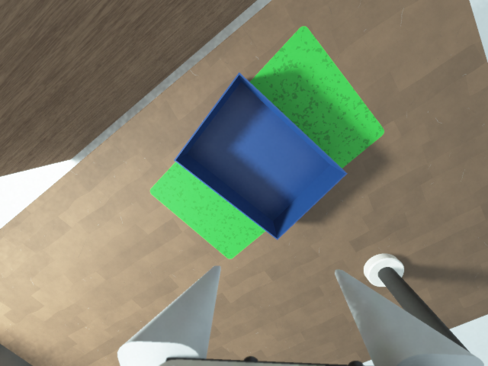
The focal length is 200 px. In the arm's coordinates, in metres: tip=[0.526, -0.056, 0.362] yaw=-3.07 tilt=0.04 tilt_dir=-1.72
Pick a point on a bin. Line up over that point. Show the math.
Bin: at (258, 159)
Going straight down, the gripper lands at: (256, 159)
Error right in the image ~ 0.005 m
Error up in the image ~ 0.001 m
Image right, in the arm's axes = (cos(yaw), sin(yaw)) = (cos(-3.07), sin(-3.07)) = (-0.997, -0.072)
Image up, in the arm's axes = (-sin(yaw), cos(yaw)) = (0.072, -0.997)
Move = error right * image right + error up * image up = 0.005 * (-0.997, -0.072) + 0.001 * (0.072, -0.997) = (-0.005, -0.001) m
Target = tip + move = (0.526, -0.056) + (-0.005, -0.001) = (0.521, -0.057) m
Distance to move = sqrt((-0.005)**2 + (-0.001)**2) = 0.005 m
Lined up before moving (within 0.02 m)? 0.005 < 0.02, so yes
